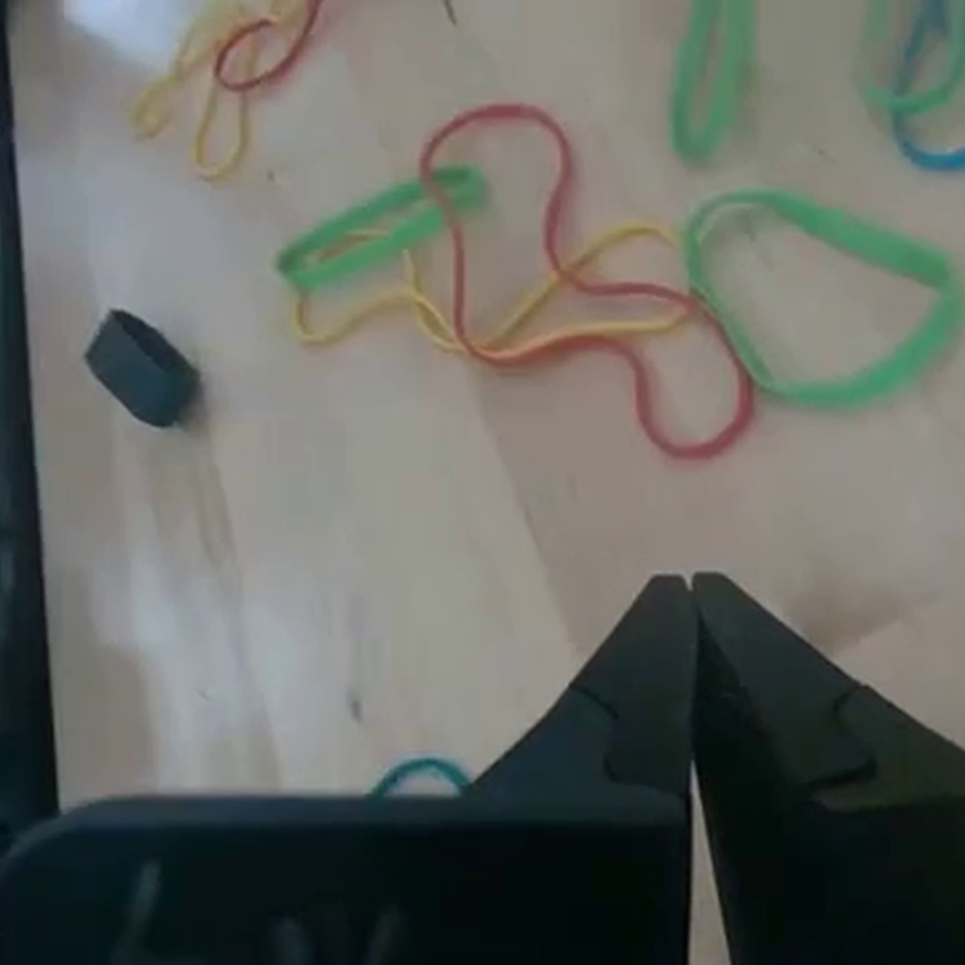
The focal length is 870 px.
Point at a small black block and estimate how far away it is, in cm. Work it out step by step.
Position in the image: (138, 363)
Edges: (114, 396), (167, 342)
Size in the image = √((167 - 114)² + (396 - 342)²) = 76 px
Real size ≈ 2.5 cm
Distance from the camera = focal length × real size / size in the image = 870 × 2.5 / 76 = 28.6 cm
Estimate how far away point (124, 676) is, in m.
0.27
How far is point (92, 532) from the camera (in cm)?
30.3
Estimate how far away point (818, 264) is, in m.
0.20
